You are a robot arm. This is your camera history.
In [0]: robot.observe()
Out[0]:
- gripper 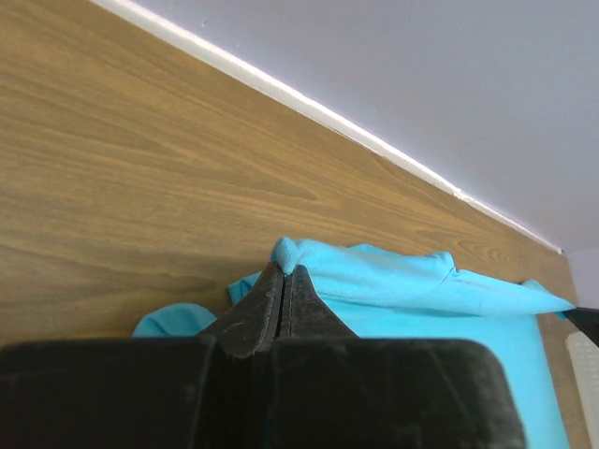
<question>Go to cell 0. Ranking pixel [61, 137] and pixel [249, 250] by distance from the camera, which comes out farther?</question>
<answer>The farther one is pixel [249, 250].</answer>
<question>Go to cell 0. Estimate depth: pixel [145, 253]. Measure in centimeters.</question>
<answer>The depth is 18.8 centimeters.</answer>
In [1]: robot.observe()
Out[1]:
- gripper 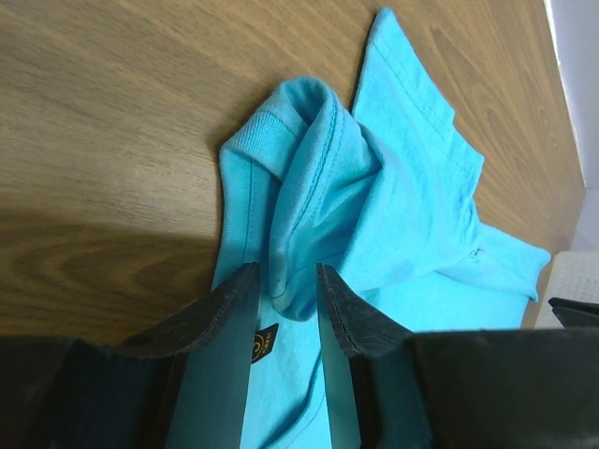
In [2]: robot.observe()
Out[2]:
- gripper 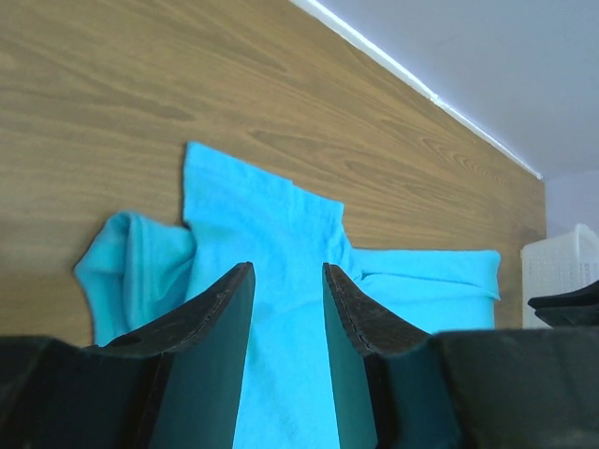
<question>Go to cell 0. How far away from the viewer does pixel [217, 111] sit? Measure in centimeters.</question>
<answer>Looks like 24.5 centimeters.</answer>
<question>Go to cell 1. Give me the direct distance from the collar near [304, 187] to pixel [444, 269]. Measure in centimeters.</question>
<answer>About 18.9 centimeters, straight-line.</answer>
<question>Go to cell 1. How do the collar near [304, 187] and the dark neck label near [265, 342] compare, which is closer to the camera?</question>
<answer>Pretty sure it's the collar.</answer>
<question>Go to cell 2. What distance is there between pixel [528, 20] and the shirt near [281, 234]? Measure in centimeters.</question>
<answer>Close to 36.6 centimeters.</answer>
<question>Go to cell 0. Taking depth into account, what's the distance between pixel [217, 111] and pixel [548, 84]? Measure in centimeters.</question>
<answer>29.5 centimeters or so.</answer>
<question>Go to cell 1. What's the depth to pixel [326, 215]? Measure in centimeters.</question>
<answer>Estimated at 15.7 centimeters.</answer>
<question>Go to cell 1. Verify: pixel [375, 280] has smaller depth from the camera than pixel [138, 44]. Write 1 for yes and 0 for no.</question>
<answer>0</answer>
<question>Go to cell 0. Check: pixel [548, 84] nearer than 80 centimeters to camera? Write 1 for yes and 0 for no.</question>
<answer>1</answer>
